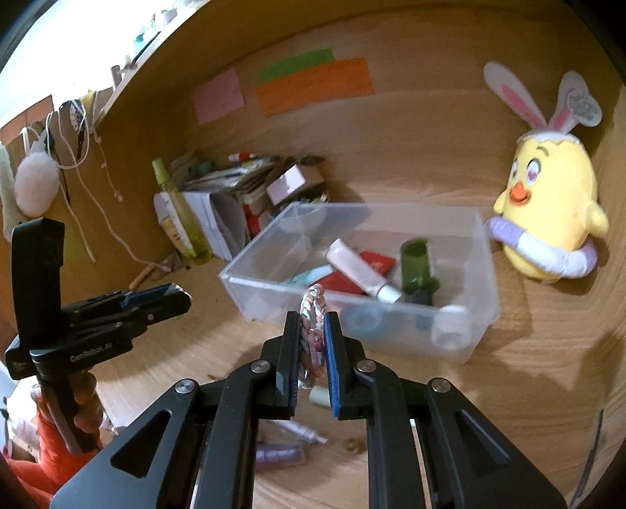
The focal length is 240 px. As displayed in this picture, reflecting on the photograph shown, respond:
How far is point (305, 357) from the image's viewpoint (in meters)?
0.102

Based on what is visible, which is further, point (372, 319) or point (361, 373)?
point (372, 319)

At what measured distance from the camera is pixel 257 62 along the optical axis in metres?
0.316

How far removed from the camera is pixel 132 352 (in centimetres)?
28.4

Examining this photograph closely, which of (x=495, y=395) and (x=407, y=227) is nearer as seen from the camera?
(x=495, y=395)

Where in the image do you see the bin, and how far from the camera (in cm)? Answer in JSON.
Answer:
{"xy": [481, 274], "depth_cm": 18.3}

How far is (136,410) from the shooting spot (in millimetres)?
199

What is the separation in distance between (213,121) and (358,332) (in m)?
0.500

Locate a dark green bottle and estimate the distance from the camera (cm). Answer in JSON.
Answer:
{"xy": [417, 264], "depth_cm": 23.3}

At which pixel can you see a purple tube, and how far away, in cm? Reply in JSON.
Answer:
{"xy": [280, 456], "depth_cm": 13.8}

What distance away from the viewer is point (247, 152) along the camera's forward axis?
0.453 meters

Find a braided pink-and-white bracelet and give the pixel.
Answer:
(312, 329)

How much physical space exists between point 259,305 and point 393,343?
14.2 centimetres

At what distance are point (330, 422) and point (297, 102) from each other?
44.0 cm

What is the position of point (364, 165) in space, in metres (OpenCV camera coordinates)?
(0.093, -0.156, 0.371)

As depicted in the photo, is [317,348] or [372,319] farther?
[372,319]

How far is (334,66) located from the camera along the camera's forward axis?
280 millimetres

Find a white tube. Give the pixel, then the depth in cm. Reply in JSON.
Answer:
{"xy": [362, 272], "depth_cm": 28.2}

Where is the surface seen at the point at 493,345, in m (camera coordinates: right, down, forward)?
(0.180, 0.083, 0.173)

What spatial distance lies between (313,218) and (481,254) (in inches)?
9.08

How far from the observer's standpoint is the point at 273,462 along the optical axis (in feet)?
0.444

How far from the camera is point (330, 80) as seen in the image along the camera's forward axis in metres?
0.299
